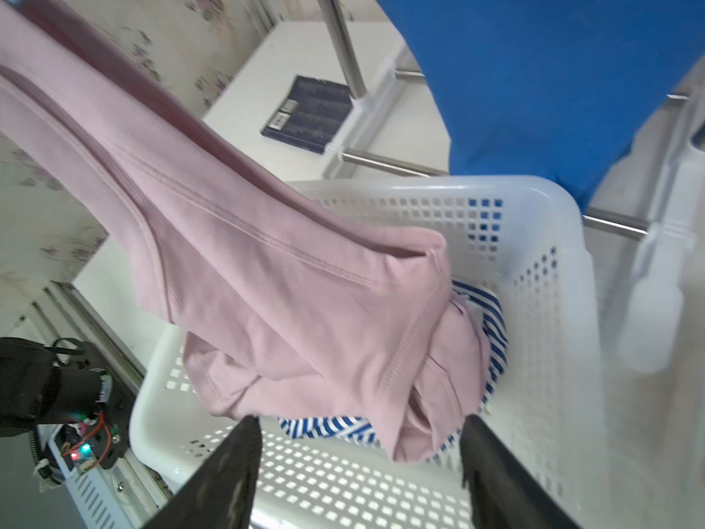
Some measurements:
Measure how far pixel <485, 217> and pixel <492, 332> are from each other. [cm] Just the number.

9.7

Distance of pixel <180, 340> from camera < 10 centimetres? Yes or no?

No.

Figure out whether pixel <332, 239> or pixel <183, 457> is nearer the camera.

pixel <332, 239>

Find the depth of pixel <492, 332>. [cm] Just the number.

26.7

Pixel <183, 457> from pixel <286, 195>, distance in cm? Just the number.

21.2

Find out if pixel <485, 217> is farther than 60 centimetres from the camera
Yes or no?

No.

